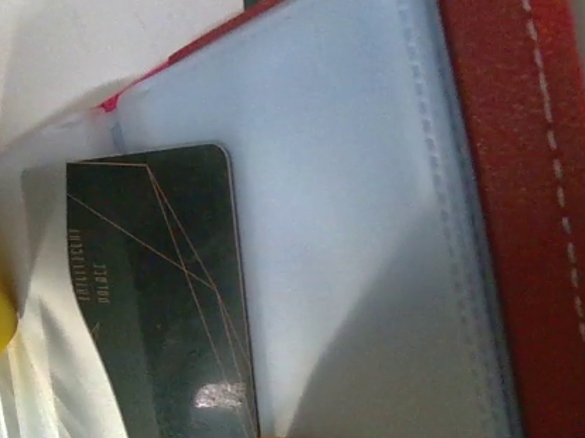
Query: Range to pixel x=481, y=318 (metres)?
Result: ~0.067m.
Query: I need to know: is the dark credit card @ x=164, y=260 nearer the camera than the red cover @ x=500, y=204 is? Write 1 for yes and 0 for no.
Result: 0
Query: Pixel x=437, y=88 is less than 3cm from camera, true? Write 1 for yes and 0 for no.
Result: 0
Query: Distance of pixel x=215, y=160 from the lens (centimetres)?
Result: ~8.7cm.
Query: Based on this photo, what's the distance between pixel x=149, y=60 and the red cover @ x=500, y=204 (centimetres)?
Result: ~7.1cm.
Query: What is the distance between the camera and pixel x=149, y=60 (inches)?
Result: ~4.2in.
